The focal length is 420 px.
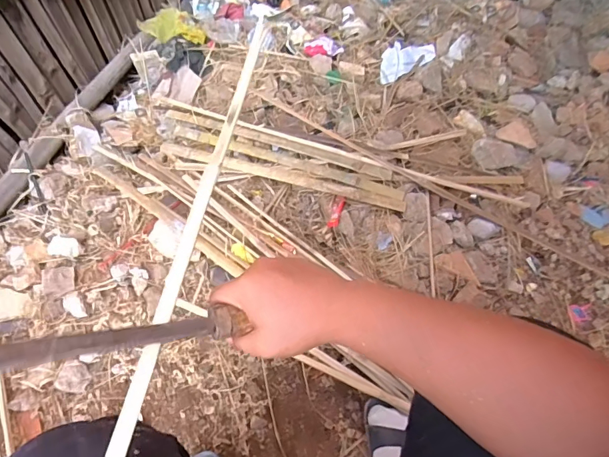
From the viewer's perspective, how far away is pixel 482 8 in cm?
126.1

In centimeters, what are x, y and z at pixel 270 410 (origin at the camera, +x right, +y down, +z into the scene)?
(-5.9, 32.0, 73.8)

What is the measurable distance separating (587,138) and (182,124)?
974mm

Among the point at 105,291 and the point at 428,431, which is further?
the point at 105,291

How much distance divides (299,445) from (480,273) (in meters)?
0.476

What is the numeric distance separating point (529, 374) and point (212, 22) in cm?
121.3

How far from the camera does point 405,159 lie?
37.63 inches

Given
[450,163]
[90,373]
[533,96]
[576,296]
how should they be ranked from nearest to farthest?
[90,373] < [576,296] < [450,163] < [533,96]

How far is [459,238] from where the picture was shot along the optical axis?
88.1cm

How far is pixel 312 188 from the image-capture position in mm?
930

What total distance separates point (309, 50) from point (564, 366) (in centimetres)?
105.2

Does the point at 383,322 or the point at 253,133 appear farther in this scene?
the point at 253,133

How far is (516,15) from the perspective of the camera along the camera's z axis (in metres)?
1.261

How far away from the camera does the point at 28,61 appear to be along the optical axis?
2.938 ft

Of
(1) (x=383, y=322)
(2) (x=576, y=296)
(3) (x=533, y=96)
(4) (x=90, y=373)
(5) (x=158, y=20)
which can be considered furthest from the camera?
(5) (x=158, y=20)

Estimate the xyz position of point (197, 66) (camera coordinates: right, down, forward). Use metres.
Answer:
(-0.295, -0.448, 1.156)

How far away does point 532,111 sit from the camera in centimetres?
103.7

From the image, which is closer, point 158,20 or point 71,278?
point 71,278

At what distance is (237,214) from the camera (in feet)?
2.930

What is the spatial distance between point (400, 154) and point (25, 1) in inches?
33.57

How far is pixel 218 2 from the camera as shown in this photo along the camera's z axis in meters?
1.274

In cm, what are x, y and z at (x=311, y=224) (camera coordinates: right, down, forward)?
(1.5, -1.0, 92.0)

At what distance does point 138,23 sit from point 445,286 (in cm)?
108.4
